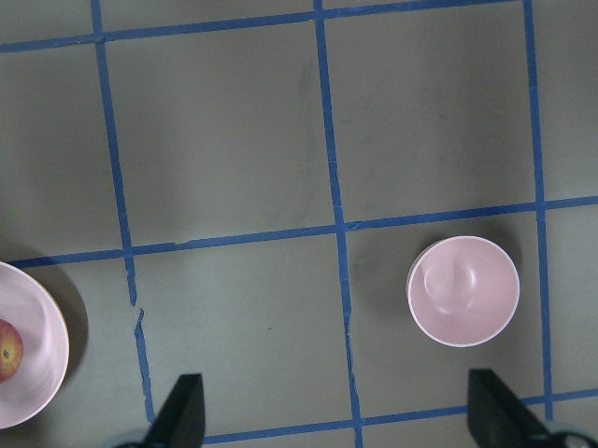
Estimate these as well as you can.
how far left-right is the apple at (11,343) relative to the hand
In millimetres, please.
Left 326 mm

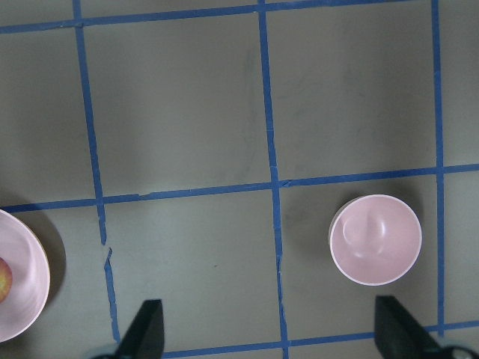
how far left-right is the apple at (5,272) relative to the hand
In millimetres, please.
Left 329 mm

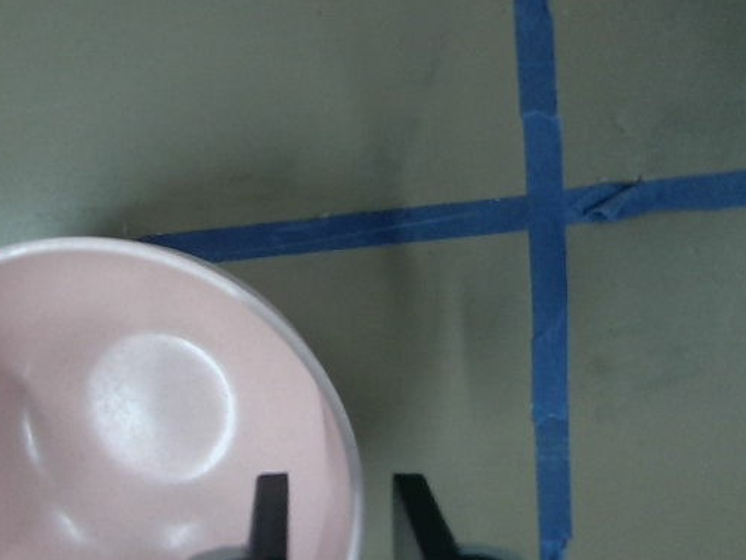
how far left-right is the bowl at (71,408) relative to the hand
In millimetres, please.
Left 75 mm

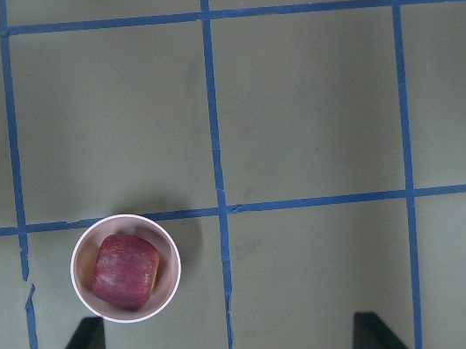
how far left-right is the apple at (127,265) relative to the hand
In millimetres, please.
Left 90 mm

